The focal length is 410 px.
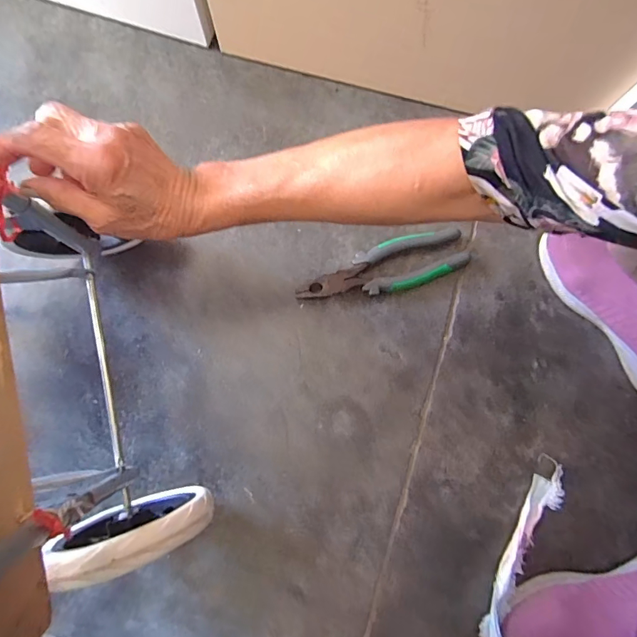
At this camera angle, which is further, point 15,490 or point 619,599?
point 619,599

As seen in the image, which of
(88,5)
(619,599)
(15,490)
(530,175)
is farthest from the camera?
(88,5)

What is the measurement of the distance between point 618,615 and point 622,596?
0.058 ft

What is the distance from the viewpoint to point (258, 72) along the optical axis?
538 mm

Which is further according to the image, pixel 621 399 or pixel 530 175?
pixel 621 399

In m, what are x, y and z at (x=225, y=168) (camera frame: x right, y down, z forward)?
(-0.068, -0.111, 0.296)

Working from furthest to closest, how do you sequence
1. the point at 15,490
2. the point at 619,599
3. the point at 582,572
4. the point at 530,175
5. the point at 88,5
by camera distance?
the point at 88,5, the point at 582,572, the point at 619,599, the point at 15,490, the point at 530,175

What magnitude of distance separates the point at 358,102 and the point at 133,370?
1.445ft

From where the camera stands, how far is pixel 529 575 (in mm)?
458

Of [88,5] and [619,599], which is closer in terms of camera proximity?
[619,599]

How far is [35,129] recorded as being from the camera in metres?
0.236

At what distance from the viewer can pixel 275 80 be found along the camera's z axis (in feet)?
1.764

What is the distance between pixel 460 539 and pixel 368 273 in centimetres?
30.9

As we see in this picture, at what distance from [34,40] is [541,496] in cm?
85.1

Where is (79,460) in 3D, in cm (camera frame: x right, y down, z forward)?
(-26.4, 15.4, 46.3)

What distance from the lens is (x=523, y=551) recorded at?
0.458 meters

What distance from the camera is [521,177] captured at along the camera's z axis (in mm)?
235

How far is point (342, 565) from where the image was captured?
0.459 metres

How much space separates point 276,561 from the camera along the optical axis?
45.3 centimetres

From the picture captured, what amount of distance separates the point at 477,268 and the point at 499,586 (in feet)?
1.112

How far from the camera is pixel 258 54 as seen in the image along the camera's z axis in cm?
51.3

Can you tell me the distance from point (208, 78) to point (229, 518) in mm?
545

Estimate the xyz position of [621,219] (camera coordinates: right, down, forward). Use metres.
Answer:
(0.148, -0.049, 0.203)
